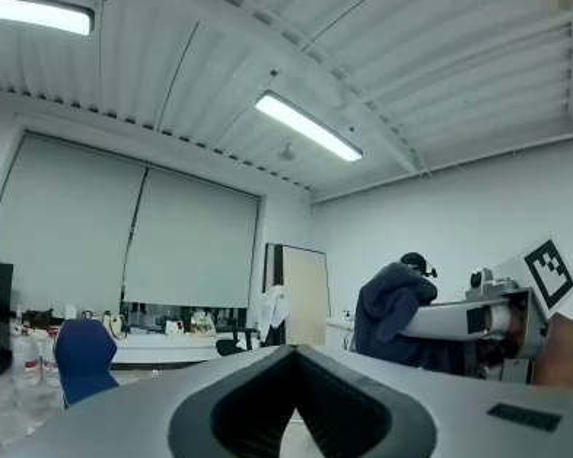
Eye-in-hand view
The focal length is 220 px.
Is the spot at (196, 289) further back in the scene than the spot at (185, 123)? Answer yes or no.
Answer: yes
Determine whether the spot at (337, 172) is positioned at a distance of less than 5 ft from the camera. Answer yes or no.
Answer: no
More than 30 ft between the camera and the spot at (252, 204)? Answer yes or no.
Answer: no
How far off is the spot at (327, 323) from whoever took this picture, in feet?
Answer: approx. 9.2 ft
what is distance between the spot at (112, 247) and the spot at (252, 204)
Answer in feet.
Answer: approx. 7.0 ft
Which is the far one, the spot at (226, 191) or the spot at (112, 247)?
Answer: the spot at (226, 191)
